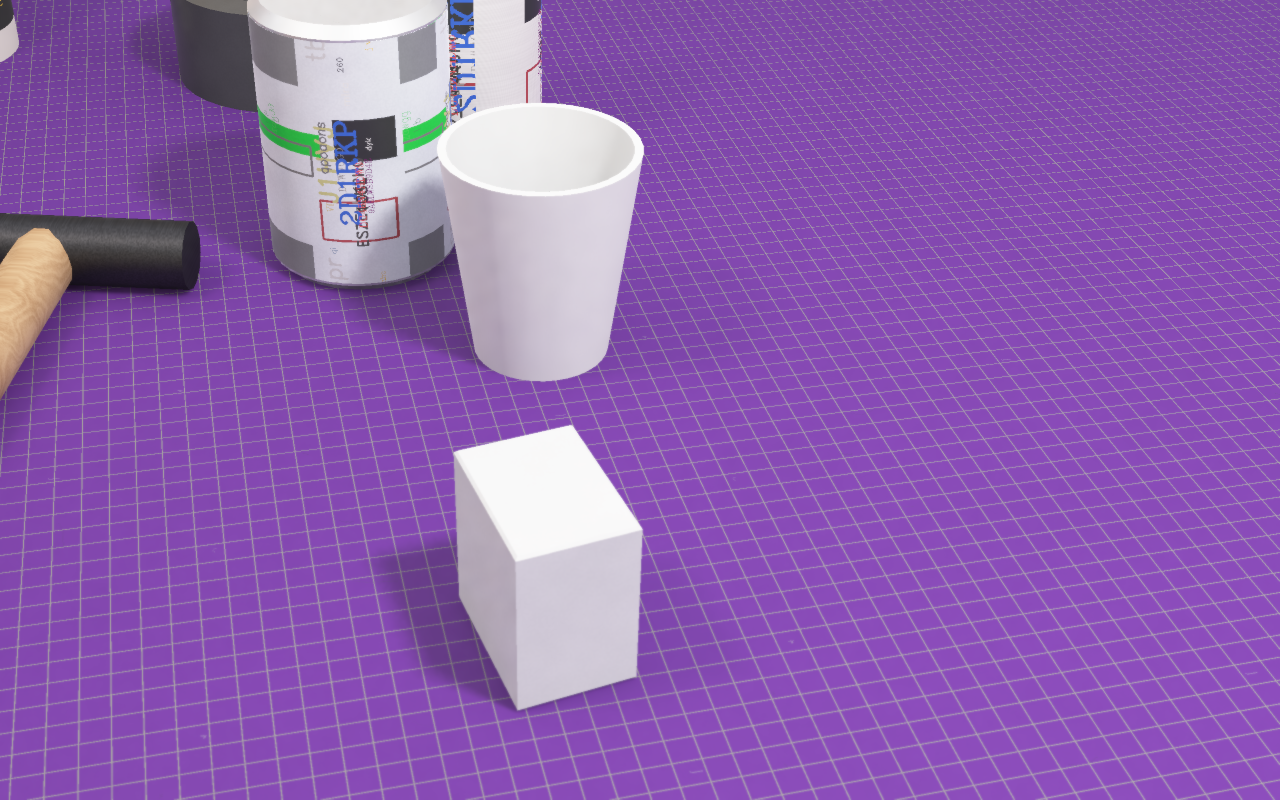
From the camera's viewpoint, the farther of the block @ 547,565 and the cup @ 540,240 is the cup.
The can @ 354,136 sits 0.62 metres from the camera.
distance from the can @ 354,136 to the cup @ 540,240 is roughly 0.10 metres
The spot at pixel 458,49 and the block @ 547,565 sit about 0.32 metres from each other.
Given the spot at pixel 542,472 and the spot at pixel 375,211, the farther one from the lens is the spot at pixel 375,211.
